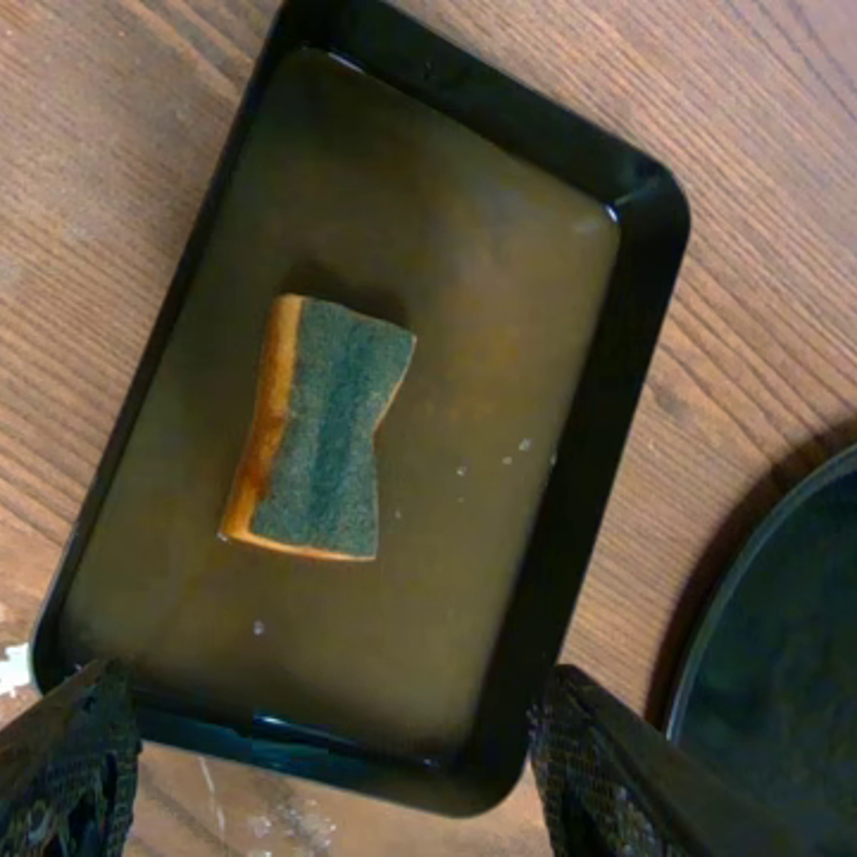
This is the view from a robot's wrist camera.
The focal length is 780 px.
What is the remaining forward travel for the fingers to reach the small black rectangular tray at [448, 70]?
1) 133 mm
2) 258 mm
2
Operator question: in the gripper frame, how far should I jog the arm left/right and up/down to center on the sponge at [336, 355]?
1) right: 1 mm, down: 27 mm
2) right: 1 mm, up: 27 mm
1
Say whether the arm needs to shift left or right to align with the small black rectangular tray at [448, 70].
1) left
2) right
2
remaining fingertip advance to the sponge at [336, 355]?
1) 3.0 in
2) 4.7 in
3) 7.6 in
3
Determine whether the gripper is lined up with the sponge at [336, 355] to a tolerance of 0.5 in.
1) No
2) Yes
1
